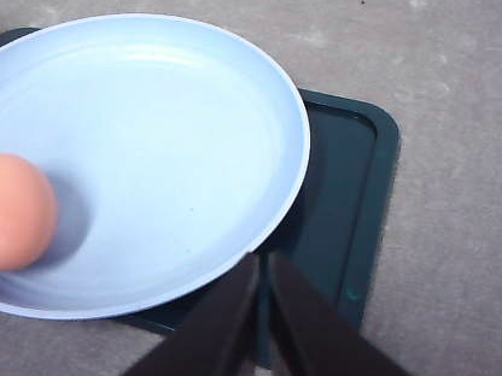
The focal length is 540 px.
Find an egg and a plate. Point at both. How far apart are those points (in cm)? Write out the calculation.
Egg: pixel (3, 207), depth ≈ 23.0 cm
Plate: pixel (163, 127), depth ≈ 31.0 cm
Difference across the image ≈ 6.3 cm
Depth difference = 31.0 − 23.0 = 8.0 cm
Total distance = √(difference across the image² + depth difference²) = √(6.3² + 8.0²) = 10.2 cm
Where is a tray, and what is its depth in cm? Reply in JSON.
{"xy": [327, 234], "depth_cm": 26.8}
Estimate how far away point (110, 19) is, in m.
0.333
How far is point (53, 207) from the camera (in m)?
0.248
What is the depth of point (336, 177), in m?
0.292
